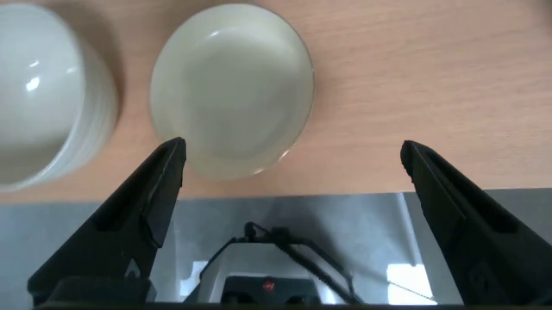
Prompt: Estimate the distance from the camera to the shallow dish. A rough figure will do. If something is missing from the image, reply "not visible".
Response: 252 millimetres

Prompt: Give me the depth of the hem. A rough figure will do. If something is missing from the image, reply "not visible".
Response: not visible

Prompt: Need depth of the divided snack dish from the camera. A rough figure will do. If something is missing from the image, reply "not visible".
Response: not visible

